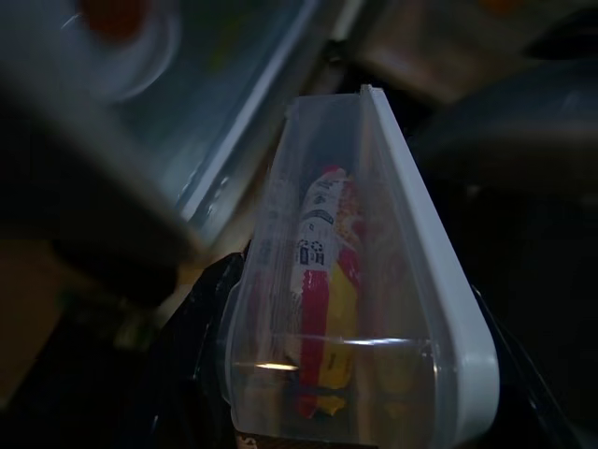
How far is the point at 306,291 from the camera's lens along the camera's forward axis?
0.091m

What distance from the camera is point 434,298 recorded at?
70 mm

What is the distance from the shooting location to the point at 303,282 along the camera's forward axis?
0.307 ft

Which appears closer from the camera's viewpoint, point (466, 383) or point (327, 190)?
point (466, 383)

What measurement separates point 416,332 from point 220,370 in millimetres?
38

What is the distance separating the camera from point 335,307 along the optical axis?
3.48 inches

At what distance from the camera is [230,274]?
88mm

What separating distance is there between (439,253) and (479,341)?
20 millimetres

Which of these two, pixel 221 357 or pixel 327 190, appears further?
pixel 327 190

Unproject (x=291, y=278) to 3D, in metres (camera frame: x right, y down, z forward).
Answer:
(-0.003, 0.014, 0.095)

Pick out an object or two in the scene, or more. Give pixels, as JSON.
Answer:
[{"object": "clear plastic box", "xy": [360, 282]}]

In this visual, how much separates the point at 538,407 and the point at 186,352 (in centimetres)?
5.9

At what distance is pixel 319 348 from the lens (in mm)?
74

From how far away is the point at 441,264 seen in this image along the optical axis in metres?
0.076

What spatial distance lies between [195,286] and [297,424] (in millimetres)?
35

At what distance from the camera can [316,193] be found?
13.8 cm

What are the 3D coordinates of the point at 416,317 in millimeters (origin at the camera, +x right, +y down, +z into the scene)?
(22, 18, 73)

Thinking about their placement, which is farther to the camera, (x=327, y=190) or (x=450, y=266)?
(x=327, y=190)
